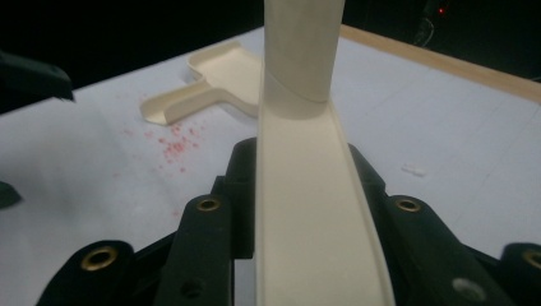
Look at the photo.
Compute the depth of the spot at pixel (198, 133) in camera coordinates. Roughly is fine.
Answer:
0.28 meters
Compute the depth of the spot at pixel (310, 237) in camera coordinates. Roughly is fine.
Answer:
0.07 meters
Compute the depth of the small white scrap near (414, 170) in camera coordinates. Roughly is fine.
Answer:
0.24 meters
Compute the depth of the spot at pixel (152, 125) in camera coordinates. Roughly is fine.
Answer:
0.29 meters
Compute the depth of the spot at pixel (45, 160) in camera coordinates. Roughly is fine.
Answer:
0.26 meters
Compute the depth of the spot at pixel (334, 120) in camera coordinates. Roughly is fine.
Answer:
0.10 meters
